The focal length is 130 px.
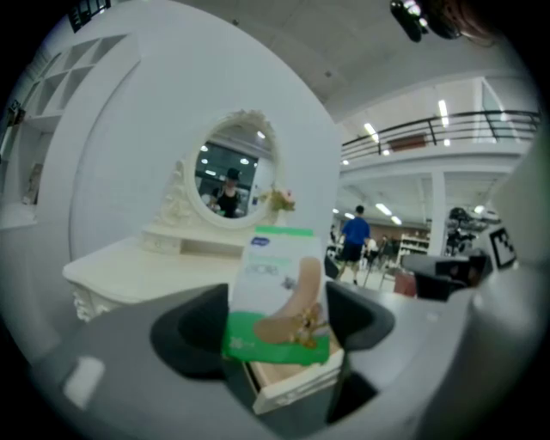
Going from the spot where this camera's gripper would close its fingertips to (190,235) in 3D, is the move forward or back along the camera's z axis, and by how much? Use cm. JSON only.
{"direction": "forward", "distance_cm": 38.9}

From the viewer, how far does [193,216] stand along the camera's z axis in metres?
0.565

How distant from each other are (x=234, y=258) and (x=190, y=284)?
30.9 centimetres

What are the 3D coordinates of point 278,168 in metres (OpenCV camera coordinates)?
(0.015, -0.328, 0.760)

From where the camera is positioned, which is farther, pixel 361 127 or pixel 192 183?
pixel 361 127

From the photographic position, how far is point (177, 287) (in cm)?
27.8

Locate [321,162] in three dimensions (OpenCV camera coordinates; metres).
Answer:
(0.380, -0.481, 0.976)

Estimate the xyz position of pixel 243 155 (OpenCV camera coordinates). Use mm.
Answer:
(-184, -378, 688)

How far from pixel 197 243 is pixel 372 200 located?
5.310 m

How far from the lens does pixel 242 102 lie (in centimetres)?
61.3

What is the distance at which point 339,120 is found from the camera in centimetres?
344.3

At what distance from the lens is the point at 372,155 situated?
8.503ft

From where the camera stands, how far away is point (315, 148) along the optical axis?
0.929 metres

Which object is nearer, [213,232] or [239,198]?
[213,232]

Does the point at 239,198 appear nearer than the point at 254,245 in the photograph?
No

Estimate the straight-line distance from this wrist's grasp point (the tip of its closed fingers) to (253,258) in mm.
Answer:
35

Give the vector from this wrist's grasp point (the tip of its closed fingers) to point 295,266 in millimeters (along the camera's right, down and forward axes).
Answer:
(10, -12, 2)

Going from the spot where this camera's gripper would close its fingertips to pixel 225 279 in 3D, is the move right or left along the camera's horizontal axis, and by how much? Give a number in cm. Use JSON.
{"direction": "left", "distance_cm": 17.9}

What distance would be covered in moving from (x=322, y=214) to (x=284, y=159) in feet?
1.746

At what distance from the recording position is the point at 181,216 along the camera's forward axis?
536mm

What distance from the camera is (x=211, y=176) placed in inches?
24.40

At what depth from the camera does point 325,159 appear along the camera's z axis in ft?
3.265

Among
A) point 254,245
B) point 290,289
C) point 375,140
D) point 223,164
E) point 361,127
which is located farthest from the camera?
point 361,127

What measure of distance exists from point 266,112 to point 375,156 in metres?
2.792

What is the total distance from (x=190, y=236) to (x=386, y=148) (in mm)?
3969

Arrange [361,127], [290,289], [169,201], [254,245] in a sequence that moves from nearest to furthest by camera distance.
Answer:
[290,289]
[254,245]
[169,201]
[361,127]

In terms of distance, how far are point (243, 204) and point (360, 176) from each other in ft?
9.887
